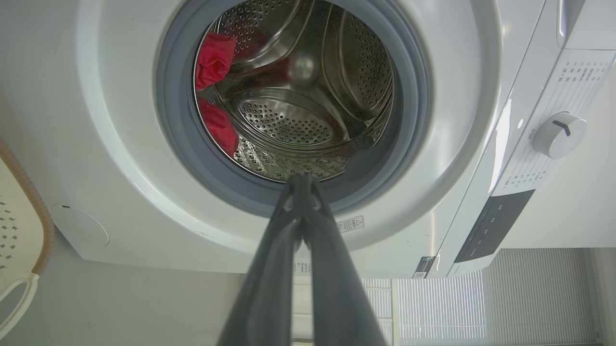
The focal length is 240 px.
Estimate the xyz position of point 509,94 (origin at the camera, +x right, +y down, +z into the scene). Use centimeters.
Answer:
(23.3, -8.3, 26.5)

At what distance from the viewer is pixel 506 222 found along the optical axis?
0.39 meters

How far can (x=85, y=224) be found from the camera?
418 mm

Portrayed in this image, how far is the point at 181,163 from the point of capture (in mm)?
358

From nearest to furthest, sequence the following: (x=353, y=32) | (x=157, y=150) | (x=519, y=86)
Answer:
(x=519, y=86)
(x=157, y=150)
(x=353, y=32)

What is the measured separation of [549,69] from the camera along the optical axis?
24.9 centimetres

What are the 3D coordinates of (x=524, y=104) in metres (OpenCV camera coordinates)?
(0.257, -0.074, 0.270)

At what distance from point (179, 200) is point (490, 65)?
465 mm

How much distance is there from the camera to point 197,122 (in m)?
0.38

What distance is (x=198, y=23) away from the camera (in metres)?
0.26

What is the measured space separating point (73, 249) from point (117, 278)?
0.17 meters

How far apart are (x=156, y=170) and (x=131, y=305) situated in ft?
1.79

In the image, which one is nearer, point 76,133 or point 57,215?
point 76,133

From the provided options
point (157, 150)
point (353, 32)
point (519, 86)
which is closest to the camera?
point (519, 86)

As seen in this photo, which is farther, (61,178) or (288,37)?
(288,37)

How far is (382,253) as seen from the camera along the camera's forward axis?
0.41 metres

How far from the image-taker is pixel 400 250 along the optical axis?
40.6 cm

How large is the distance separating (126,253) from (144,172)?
211 mm

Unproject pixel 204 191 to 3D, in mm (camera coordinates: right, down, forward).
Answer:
(-165, 41, 386)

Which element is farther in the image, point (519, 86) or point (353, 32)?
point (353, 32)

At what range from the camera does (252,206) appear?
394mm

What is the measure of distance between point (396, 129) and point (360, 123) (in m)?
0.39

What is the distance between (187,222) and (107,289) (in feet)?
1.33
